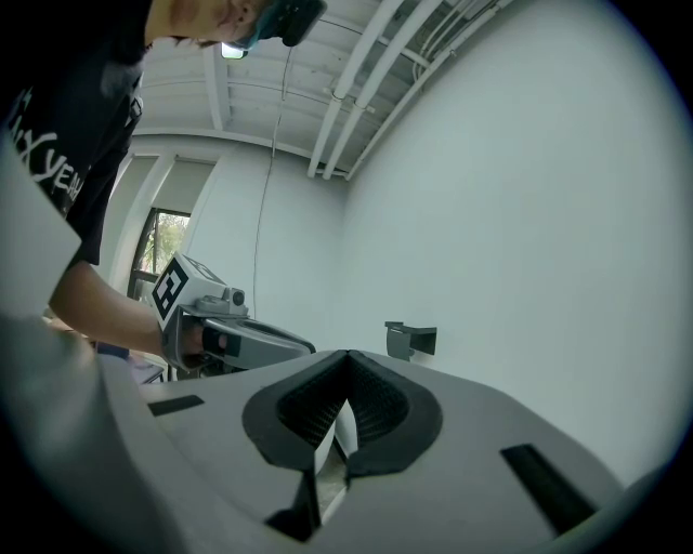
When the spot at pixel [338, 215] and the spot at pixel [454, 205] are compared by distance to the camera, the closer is the spot at pixel [454, 205].
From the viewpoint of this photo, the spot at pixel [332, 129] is 139.4cm away.
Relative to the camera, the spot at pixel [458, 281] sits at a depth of 47.7cm.
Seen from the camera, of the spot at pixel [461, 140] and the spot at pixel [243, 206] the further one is the spot at pixel [243, 206].
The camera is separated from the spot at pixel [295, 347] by 13.4cm.
